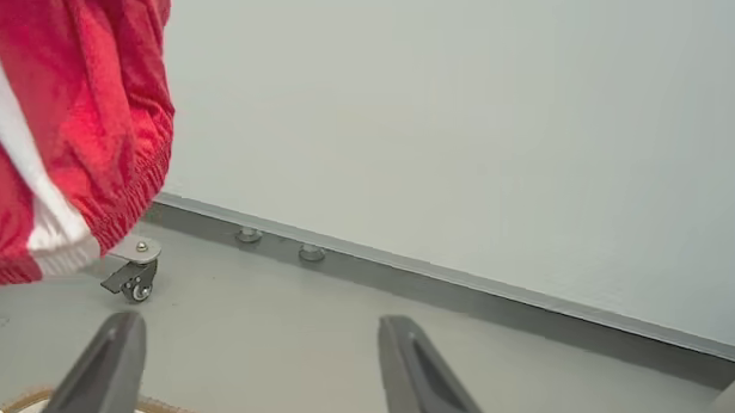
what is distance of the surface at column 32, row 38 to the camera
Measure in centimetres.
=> 17.0 centimetres.
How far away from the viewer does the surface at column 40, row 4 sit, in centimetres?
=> 17.0 centimetres.
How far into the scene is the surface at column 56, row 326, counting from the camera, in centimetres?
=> 67.0 centimetres.
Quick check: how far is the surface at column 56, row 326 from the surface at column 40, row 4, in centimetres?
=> 61.5 centimetres.
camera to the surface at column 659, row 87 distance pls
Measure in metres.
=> 0.597 metres.
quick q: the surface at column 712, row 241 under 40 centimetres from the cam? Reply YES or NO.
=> NO.
